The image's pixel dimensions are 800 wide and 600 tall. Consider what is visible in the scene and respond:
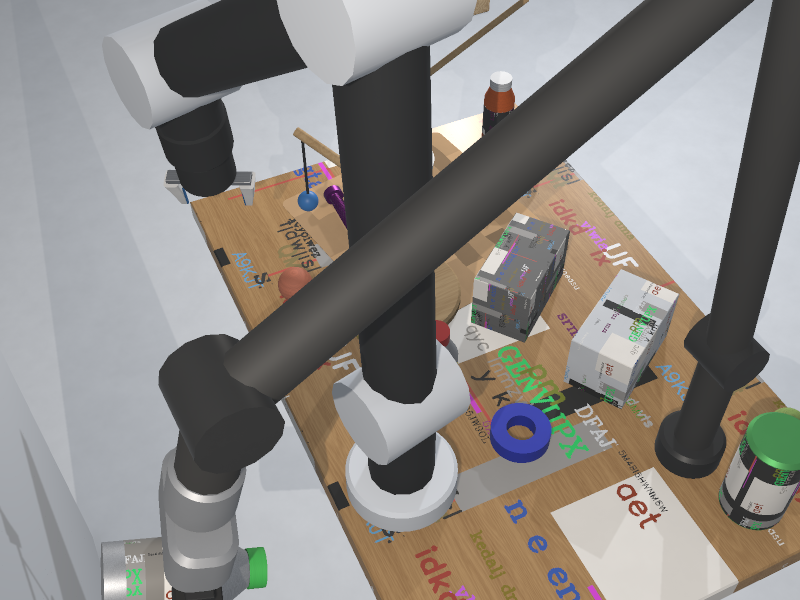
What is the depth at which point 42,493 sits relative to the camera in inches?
50.64

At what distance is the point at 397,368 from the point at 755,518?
416 mm

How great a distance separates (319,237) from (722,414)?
56.1cm

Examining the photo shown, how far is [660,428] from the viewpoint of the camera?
1.05m

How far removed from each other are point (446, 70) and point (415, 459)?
77.10 inches

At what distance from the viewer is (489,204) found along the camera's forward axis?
54.4 cm

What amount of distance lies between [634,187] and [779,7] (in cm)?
182.3

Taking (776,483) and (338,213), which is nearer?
(776,483)

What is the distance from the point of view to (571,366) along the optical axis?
43.47 inches

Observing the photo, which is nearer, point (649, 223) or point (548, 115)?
point (548, 115)

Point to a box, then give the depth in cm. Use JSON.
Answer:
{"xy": [519, 277], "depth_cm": 113.2}

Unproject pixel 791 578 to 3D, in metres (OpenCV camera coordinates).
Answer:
(0.689, 0.490, 1.730)

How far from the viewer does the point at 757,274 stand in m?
0.81

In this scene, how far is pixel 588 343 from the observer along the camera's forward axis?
1.07m

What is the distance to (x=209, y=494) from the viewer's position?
1.951 ft

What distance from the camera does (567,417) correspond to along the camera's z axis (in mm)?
1098

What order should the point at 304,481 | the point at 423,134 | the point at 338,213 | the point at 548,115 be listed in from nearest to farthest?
1. the point at 548,115
2. the point at 423,134
3. the point at 338,213
4. the point at 304,481

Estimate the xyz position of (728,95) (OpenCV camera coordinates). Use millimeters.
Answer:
(886, -552, 2655)
